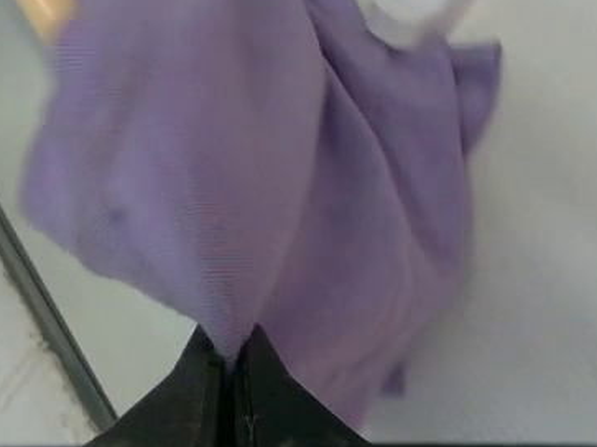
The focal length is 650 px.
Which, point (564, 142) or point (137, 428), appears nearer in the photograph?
point (137, 428)

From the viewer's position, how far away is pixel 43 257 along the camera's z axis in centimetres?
43.0

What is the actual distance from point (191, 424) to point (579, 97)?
9.65 inches

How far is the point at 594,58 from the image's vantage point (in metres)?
0.276

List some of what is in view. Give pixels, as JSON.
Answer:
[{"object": "cloth", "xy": [244, 163]}]

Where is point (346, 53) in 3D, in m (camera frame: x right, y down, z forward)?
(0.020, -0.075, 0.289)

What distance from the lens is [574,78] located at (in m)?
0.280

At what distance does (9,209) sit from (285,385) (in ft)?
1.346

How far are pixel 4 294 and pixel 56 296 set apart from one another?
50mm

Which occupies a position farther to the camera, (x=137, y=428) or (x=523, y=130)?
(x=523, y=130)

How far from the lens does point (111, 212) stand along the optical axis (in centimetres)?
13.5

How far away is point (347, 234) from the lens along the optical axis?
221 millimetres

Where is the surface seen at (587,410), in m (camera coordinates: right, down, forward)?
(0.115, 0.075, 0.268)

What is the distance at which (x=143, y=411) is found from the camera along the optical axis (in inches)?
3.53

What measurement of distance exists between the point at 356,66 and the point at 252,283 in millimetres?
176

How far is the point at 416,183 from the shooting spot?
11.19 inches

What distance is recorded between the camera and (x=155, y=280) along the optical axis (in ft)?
0.432

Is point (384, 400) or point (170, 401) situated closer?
point (170, 401)
